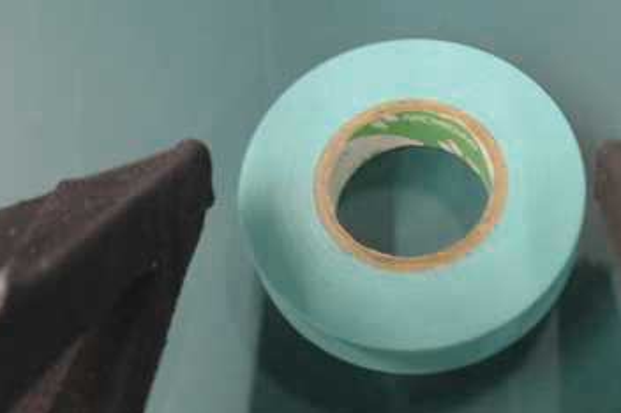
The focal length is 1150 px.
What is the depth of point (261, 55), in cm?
20.5
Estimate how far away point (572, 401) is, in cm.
16.9
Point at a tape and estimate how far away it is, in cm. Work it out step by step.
Location: (434, 313)
Edges: (240, 206), (583, 206)
Size in the image = 583 - 240 = 343 px
True size ≈ 5.2 cm
Distance from the camera = focal length · true size / size in the image = 1150 · 5.2 / 343 = 17.4 cm
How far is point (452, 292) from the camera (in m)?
0.165
